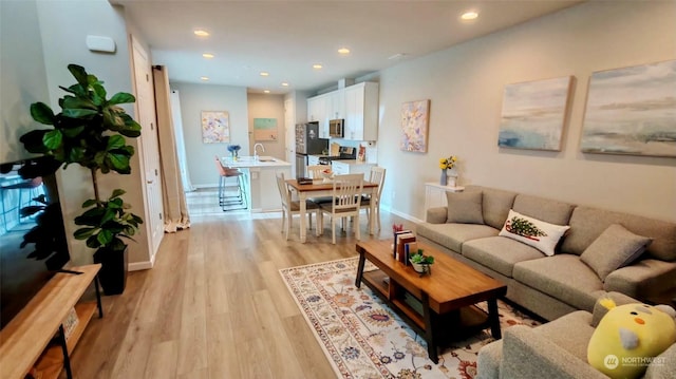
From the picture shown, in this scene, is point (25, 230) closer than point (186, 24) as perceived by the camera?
Yes

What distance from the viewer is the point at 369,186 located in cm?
426

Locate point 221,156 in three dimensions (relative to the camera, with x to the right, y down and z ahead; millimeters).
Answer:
(-2989, -839, 8016)

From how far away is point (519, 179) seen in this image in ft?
11.2

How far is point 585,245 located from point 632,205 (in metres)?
0.49

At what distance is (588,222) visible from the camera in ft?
8.45

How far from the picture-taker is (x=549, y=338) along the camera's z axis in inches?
61.1

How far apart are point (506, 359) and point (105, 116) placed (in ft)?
9.73

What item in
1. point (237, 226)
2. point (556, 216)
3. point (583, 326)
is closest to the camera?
point (583, 326)

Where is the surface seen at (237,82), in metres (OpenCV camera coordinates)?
(-2.32, -2.45, 7.19)

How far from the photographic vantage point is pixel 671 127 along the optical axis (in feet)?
7.41

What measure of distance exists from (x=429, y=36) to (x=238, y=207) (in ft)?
14.2

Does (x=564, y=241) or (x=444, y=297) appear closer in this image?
(x=444, y=297)

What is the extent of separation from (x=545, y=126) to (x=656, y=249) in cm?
137

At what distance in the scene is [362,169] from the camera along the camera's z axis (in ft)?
19.6

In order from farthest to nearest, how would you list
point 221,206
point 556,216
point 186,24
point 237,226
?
point 221,206 → point 237,226 → point 186,24 → point 556,216

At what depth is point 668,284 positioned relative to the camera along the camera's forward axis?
2104mm

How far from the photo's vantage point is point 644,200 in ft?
8.07

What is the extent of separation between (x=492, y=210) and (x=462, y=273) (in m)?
1.39

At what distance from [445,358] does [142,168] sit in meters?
3.20

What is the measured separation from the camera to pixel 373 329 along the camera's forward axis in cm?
232

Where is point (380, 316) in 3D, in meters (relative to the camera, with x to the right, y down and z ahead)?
(0.34, 1.01, 2.48)

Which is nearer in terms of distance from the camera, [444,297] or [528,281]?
[444,297]
